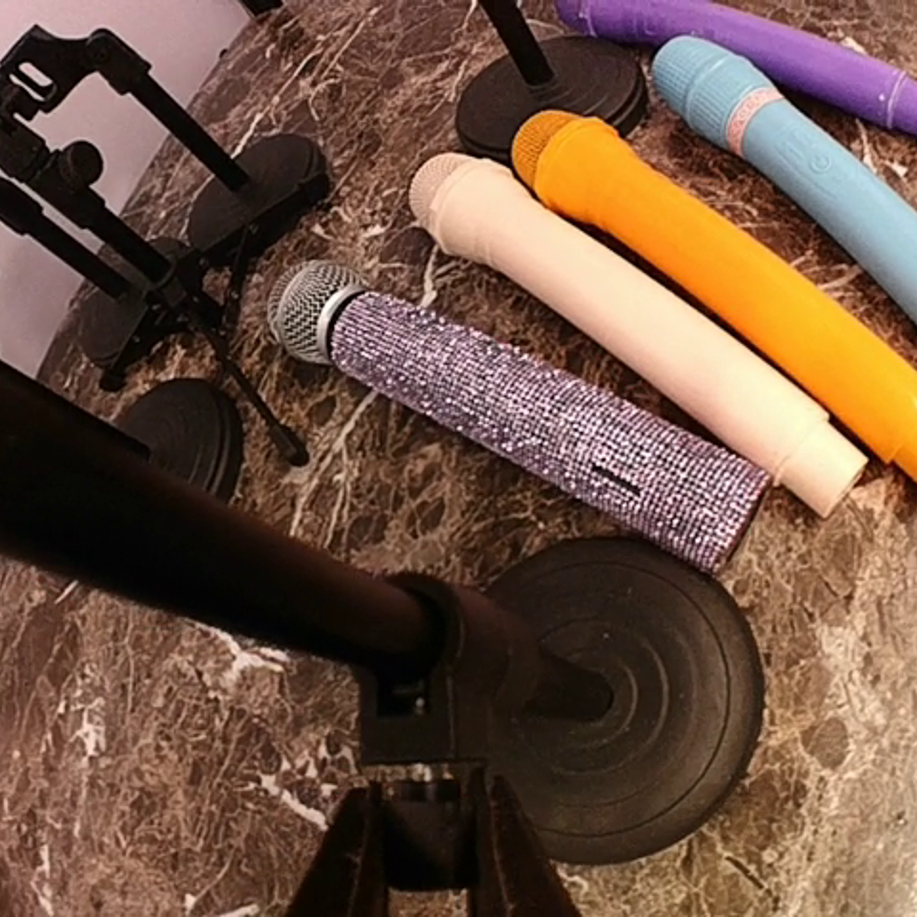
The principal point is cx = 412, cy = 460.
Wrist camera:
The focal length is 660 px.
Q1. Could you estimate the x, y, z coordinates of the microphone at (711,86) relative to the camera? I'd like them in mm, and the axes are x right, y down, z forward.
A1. (133, -167, 239)

